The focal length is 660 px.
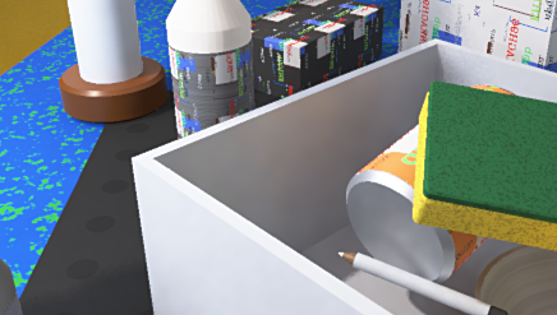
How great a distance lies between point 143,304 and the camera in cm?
42.5

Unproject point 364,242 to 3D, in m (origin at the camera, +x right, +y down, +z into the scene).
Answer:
(0.050, 0.050, 0.388)

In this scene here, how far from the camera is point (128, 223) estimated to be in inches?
19.79

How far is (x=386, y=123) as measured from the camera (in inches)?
18.73

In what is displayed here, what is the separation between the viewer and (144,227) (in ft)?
1.189

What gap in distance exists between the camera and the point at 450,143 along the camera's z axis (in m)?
0.318

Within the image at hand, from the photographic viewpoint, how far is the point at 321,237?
0.471 m

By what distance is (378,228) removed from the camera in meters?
0.370

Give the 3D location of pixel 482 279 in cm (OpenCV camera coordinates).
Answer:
(11.4, 6.9, 37.3)

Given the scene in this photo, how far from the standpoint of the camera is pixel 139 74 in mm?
669

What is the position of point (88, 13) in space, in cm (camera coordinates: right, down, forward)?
(-17.6, -13.4, 61.6)

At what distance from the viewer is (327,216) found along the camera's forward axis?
1.533 feet
